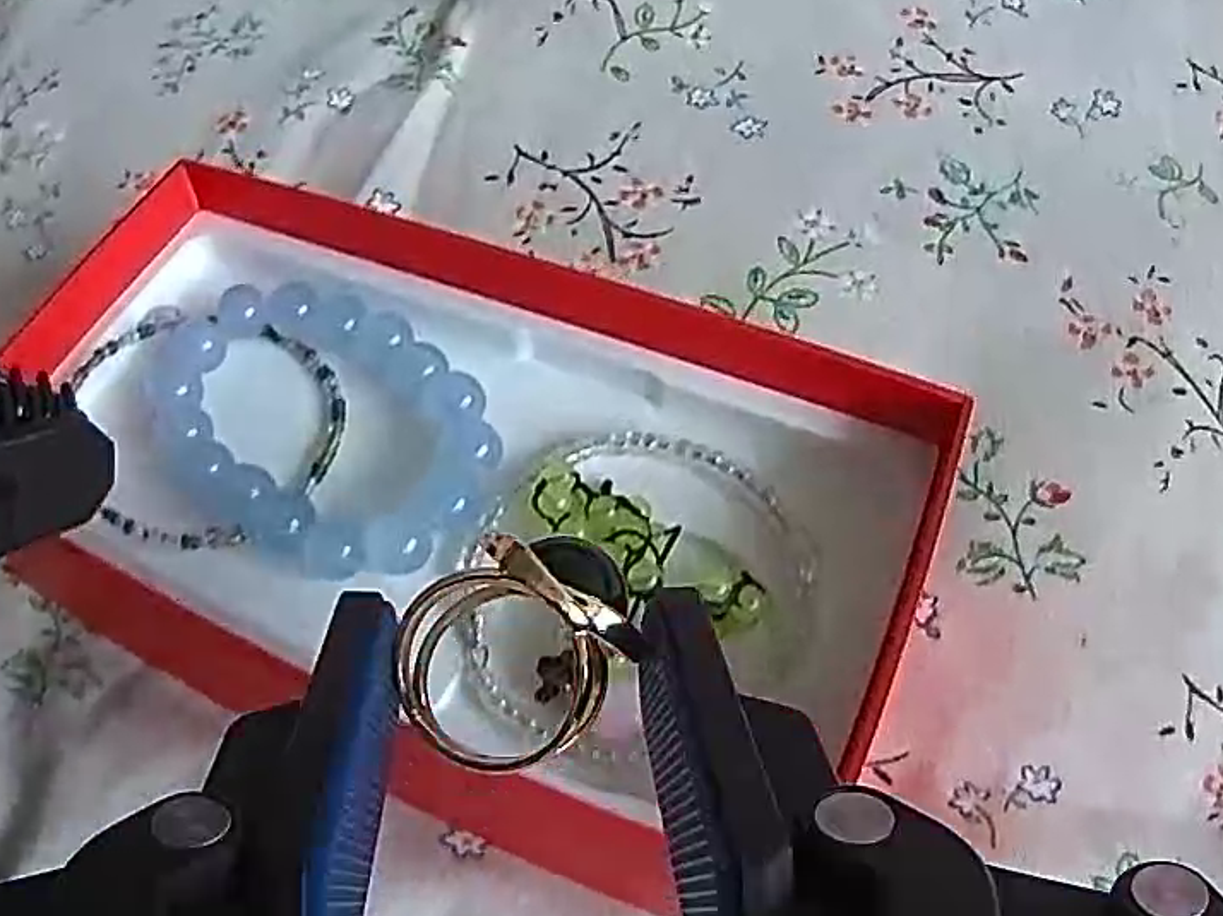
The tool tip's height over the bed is 0.073 m.
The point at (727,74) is 0.000 m above the bed.
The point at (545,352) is 0.032 m above the bed.
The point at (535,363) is 0.031 m above the bed.
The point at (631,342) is 0.035 m above the bed.
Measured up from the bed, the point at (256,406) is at 0.030 m.
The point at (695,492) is 0.028 m above the bed.
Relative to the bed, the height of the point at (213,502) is 0.035 m.
